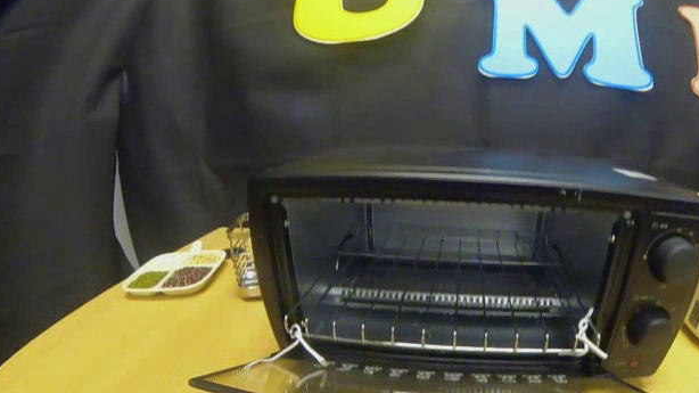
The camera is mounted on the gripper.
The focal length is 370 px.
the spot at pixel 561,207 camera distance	19 cm.
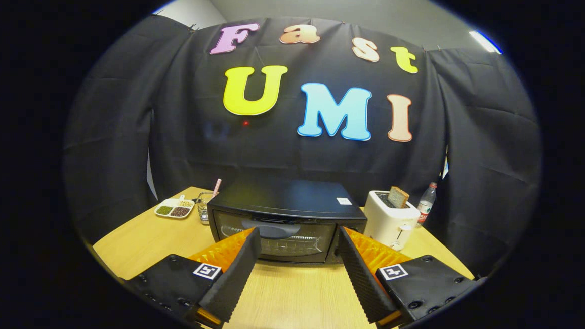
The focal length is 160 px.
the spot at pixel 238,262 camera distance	8 cm.
